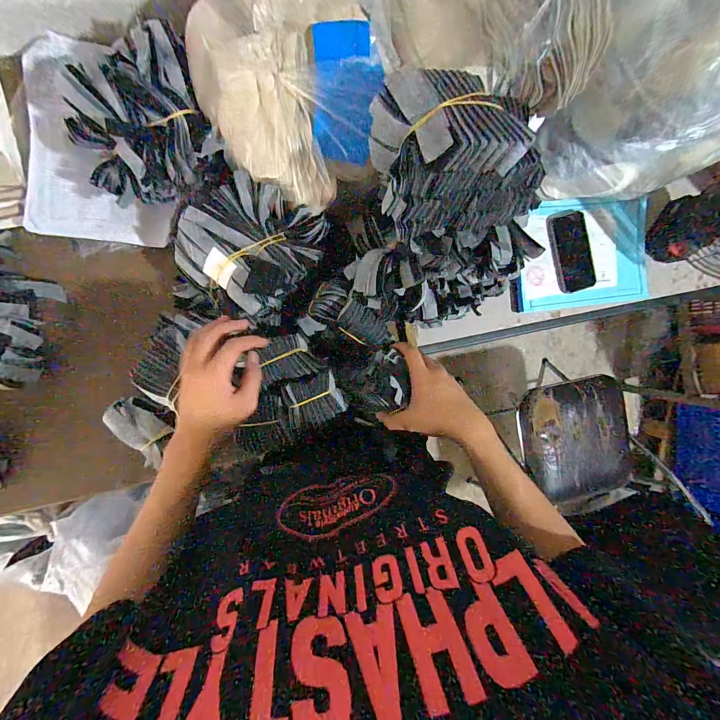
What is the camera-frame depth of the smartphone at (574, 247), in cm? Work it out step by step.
Opposite edges: (564, 212), (579, 291)
Actual size across the line of sight ≈ 16.0 cm
Size in pixels = √((579 - 564)² + (291 - 212)²) = 80 px
Focal length ≈ 340 px
Distance from the camera = focal length × actual size / size in pixels = 340 × 16.0 / 80 = 68.0 cm
